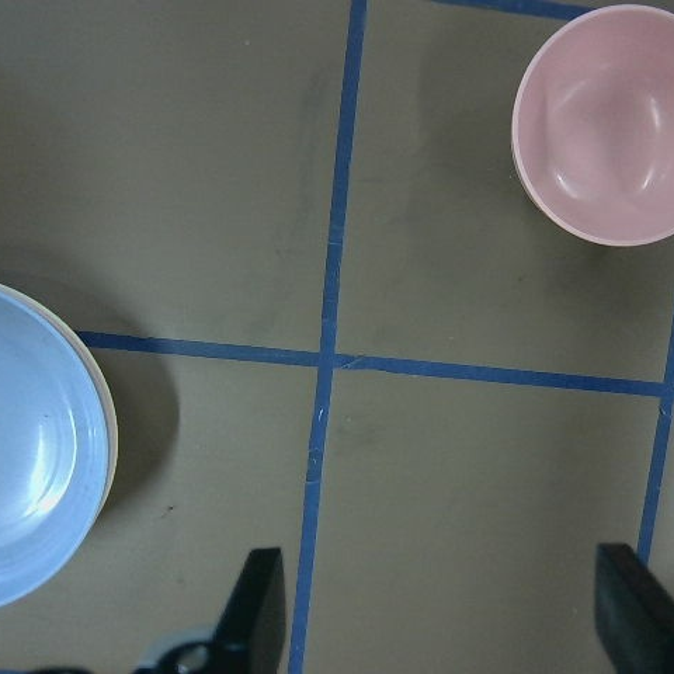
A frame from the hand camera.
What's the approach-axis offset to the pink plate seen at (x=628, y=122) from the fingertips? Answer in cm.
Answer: roughly 27.4 cm
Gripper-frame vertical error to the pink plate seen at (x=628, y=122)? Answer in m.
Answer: up: 0.168 m
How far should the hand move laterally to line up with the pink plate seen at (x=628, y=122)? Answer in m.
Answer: right: 0.138 m
